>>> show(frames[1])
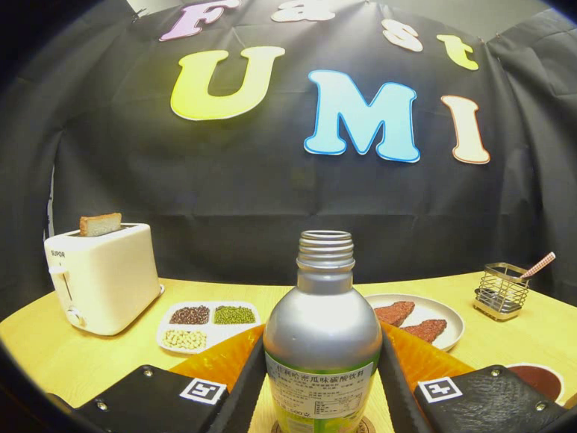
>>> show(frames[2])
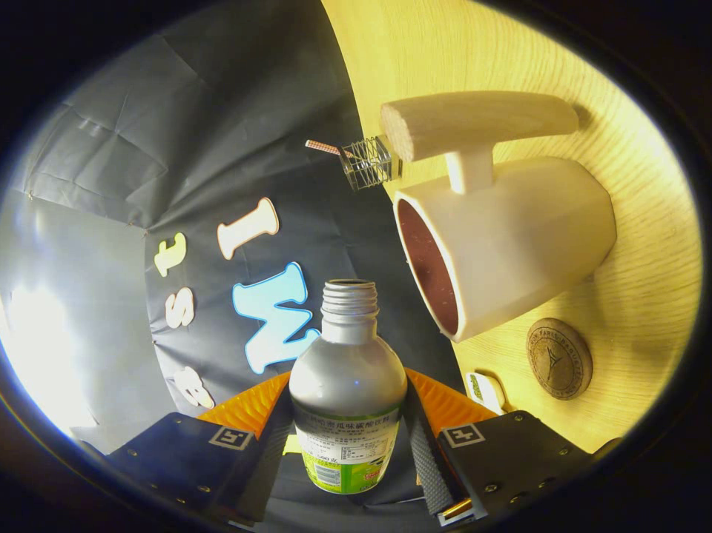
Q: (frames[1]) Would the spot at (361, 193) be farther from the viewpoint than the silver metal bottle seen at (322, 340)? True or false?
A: True.
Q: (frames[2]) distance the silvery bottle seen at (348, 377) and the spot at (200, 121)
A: Looks like 99.9 centimetres.
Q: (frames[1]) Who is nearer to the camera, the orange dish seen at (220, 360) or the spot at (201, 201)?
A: The orange dish seen at (220, 360), it seems.
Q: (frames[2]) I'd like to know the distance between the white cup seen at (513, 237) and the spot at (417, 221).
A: Close to 6.3 centimetres.
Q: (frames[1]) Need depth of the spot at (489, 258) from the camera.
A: Estimated at 60.5 centimetres.
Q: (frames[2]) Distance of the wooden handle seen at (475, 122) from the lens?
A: Roughly 5.5 centimetres from the viewpoint.
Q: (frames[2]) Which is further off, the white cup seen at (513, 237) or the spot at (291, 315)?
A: The farther one is the spot at (291, 315).
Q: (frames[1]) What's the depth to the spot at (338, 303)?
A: I'd say 10.3 centimetres.
